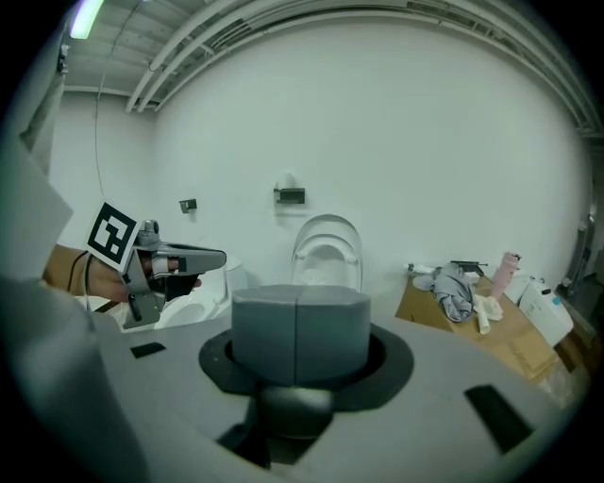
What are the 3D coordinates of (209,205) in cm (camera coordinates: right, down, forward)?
(-88.9, -30.0, 117.8)

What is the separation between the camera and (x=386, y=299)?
2.955 feet

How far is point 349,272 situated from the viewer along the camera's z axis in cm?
65.0

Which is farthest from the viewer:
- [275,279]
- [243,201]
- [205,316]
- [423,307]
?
[275,279]

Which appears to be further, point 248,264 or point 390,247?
point 248,264

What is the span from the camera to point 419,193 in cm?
67.1

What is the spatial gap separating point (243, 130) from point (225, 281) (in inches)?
43.82

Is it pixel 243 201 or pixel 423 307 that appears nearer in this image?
pixel 423 307

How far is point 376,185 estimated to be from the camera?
2.436ft

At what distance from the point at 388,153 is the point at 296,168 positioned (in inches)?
21.89

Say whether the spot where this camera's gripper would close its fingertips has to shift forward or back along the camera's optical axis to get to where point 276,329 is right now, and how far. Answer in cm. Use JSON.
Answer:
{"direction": "back", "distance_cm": 5.6}

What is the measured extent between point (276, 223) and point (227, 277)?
20.23 inches

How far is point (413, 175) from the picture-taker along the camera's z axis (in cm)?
65.6

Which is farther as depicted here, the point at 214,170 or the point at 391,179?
the point at 214,170

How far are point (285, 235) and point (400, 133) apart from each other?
0.980 m

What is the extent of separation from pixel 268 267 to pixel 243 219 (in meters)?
0.446

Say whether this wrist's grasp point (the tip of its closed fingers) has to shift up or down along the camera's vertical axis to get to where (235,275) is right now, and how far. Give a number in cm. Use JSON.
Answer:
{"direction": "down", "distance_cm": 22.5}

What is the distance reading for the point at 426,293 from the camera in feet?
1.834

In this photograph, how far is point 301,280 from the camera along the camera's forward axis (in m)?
0.715

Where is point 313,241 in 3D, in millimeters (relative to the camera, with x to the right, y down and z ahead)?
(44, 23, 672)

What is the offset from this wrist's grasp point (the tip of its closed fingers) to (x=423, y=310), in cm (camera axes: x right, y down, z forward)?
(60.1, 31.7, 43.6)

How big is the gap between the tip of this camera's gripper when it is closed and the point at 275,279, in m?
1.121

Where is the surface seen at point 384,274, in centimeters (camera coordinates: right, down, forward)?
(53.3, 24.7, 86.1)

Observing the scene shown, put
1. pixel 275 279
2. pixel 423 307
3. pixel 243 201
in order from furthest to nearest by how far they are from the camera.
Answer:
pixel 275 279
pixel 243 201
pixel 423 307

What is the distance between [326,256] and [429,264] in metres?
0.707

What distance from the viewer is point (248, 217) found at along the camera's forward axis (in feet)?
3.515

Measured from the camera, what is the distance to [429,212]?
2.212ft
